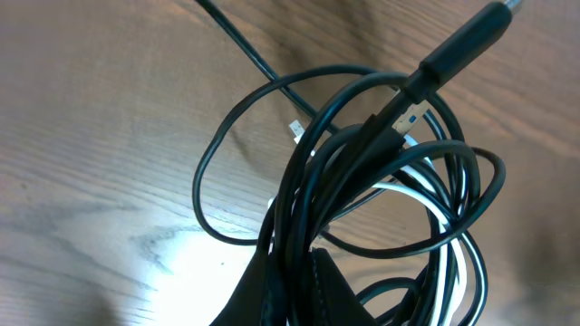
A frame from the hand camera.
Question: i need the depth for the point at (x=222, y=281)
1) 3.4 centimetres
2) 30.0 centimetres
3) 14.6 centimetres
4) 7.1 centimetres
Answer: 2

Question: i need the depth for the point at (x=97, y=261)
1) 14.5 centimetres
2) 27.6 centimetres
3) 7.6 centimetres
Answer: 2

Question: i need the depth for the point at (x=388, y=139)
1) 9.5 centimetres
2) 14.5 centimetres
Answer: 1

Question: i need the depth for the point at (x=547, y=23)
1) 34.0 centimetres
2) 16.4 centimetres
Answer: 1

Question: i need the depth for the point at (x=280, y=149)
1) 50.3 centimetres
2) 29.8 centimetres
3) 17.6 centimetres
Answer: 2

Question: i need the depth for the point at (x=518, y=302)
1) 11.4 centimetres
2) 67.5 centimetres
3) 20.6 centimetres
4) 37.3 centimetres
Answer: 4

